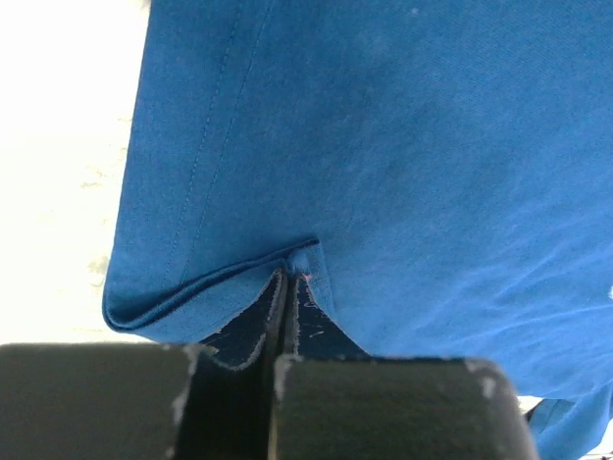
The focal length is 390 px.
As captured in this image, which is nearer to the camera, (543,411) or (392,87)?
(392,87)

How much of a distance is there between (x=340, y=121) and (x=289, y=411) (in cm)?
10.1

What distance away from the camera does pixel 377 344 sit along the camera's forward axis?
0.712 feet

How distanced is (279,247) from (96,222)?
0.210ft

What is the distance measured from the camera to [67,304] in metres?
0.148

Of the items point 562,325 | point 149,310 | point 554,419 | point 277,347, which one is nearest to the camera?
point 277,347

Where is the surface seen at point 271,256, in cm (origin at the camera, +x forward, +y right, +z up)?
(15.1, -1.4, -1.0)

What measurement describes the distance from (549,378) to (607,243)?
0.158 m

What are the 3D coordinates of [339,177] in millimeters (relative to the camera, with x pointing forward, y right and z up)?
(133, 12, 18)

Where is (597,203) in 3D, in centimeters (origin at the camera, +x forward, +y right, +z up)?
(17.1, 13.1, 1.2)

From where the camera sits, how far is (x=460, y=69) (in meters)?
0.114

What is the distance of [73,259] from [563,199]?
0.197m

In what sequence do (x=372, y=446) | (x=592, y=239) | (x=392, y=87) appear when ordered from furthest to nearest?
(x=592, y=239) > (x=392, y=87) > (x=372, y=446)

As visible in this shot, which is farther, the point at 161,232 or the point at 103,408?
the point at 161,232

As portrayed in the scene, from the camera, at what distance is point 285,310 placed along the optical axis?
10.4cm

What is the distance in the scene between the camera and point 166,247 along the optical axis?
13.8cm

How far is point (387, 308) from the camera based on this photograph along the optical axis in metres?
0.194

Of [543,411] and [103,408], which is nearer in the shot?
[103,408]

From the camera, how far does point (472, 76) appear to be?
11.6 cm

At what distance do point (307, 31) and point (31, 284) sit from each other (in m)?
0.129

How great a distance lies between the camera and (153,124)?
0.106 metres

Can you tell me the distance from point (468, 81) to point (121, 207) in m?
0.115

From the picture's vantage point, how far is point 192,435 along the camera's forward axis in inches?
1.44
